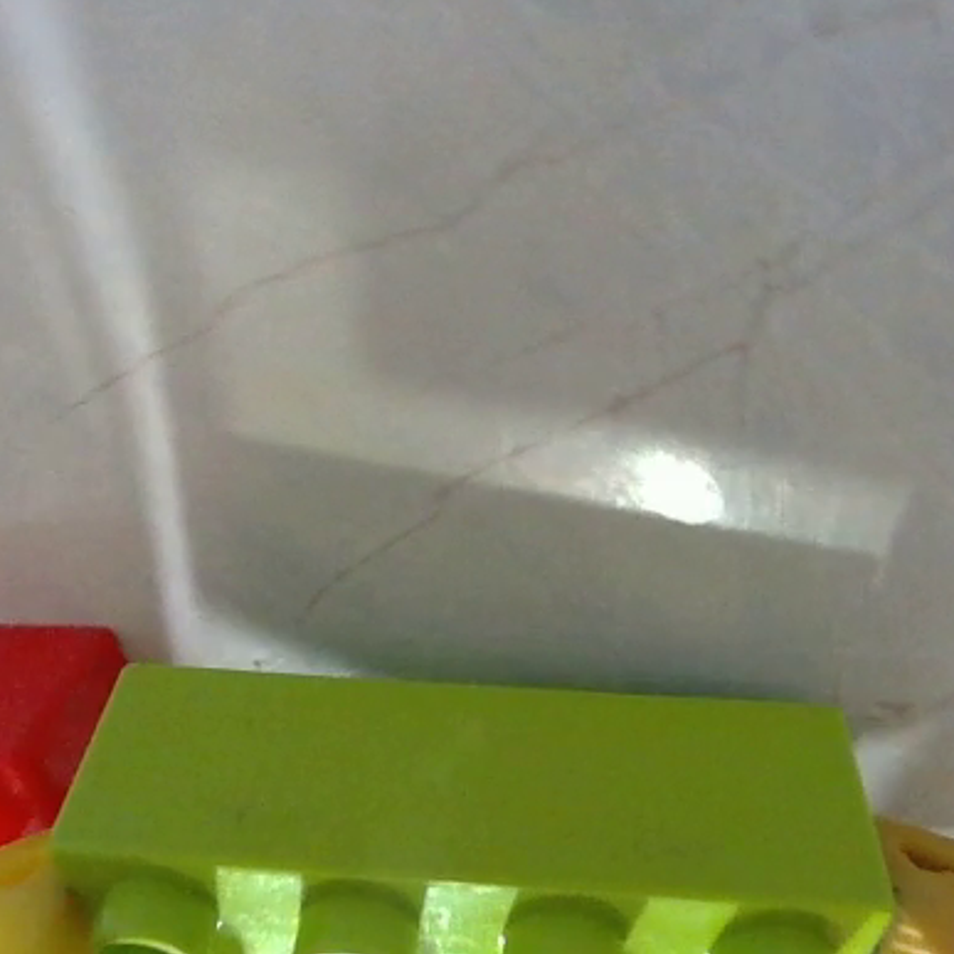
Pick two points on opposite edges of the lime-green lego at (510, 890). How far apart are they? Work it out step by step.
Actual size ≈ 6.3 cm
Endpoints: (58, 864), (888, 912)
Size in pixels = √((888 − 58)² + (912 − 864)²) = 831 px
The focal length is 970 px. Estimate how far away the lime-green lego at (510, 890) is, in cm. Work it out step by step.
Distance from the camera = focal length × actual size / size in pixels = 970 × 6.3 / 831 = 7.4 cm
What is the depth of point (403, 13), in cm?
6.2
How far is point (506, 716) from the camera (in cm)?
8.2
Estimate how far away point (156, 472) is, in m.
0.088
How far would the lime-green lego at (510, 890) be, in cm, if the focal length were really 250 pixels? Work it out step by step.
Distance from the camera = focal length × actual size / size in pixels = 250 × 6.3 / 831 = 1.9 cm
